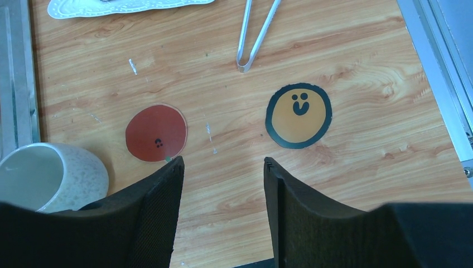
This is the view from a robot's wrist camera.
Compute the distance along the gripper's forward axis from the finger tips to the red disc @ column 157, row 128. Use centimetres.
13.4cm along the approach axis.
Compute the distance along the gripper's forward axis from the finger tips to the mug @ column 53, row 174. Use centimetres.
7.0cm along the approach axis.
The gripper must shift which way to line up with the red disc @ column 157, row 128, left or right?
Pretty sure it's left.
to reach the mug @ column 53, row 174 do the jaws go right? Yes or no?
No.
